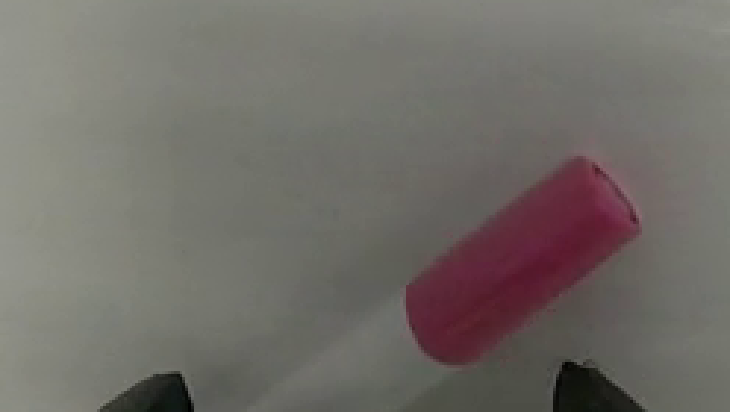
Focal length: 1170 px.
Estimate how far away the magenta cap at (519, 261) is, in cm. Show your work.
True span ≈ 3.3 cm
Edges: (418, 340), (616, 187)
Span in pixels = √((616 - 418)² + (340 - 187)²) = 250 px
Depth = focal length · true span / span in pixels = 1170 · 3.3 / 250 = 15.4 cm
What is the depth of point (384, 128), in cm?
15.1
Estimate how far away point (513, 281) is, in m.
0.148
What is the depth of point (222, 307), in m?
0.163
